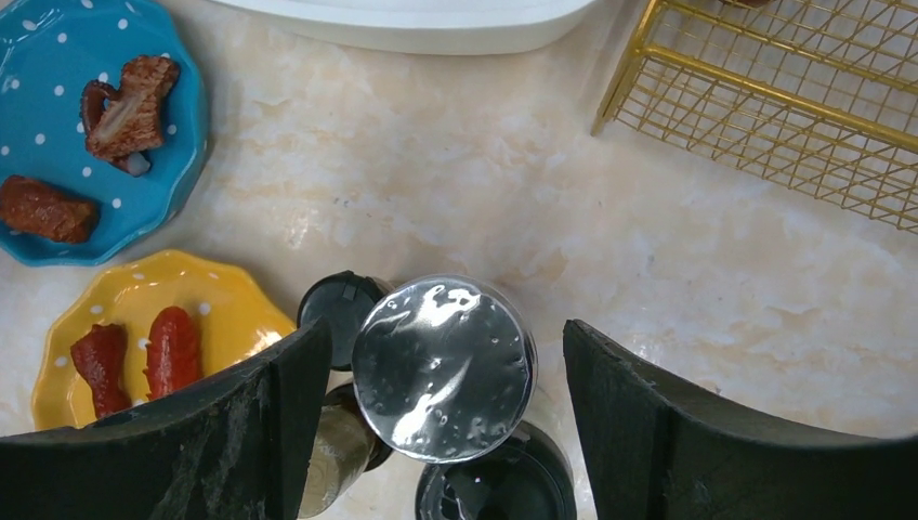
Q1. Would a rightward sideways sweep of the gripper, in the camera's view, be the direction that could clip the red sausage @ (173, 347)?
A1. No

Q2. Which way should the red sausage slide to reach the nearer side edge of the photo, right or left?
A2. Left

